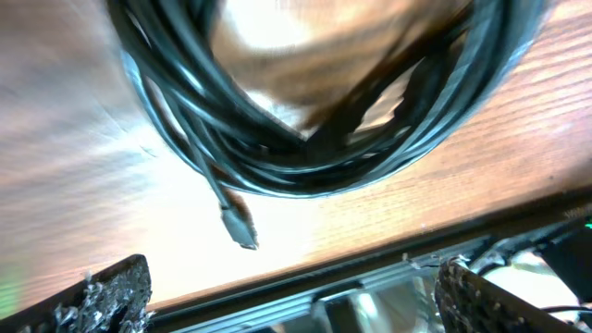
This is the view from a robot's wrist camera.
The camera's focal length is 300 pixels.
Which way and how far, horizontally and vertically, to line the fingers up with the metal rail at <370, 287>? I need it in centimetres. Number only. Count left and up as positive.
(-7, -14)

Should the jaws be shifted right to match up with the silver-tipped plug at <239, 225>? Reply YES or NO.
NO

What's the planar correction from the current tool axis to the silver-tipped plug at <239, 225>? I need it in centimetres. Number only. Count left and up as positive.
(3, -3)

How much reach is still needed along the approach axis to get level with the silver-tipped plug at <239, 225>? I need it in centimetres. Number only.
7

